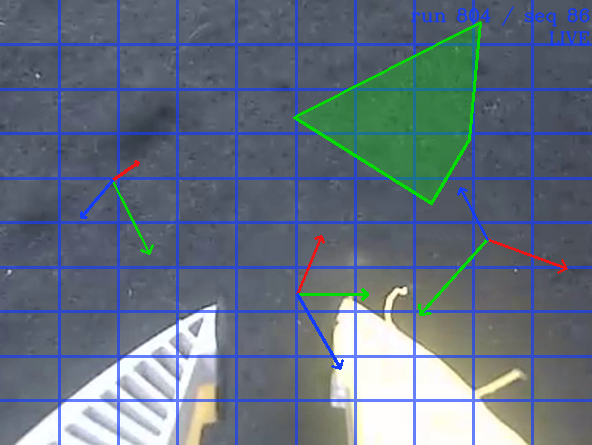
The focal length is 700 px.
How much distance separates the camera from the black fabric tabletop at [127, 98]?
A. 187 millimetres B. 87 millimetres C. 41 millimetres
A

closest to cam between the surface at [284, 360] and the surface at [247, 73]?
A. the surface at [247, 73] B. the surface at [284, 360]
B

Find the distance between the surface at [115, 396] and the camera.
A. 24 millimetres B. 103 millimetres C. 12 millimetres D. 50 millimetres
B

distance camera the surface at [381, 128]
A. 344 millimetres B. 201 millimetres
B

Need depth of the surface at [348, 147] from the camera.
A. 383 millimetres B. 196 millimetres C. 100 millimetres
B

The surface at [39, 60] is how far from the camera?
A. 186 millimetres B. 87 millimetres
A

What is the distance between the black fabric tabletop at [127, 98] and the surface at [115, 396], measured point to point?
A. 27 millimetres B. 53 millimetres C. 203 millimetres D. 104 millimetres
D

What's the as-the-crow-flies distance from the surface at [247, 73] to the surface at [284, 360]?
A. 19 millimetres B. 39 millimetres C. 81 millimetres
C

